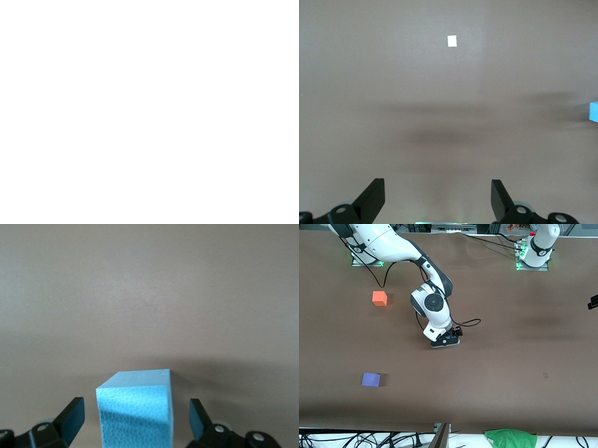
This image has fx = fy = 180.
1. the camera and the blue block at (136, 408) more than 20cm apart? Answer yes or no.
no
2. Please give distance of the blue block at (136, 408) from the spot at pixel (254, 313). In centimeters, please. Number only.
15.4
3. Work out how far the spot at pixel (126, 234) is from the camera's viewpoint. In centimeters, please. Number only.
20.3
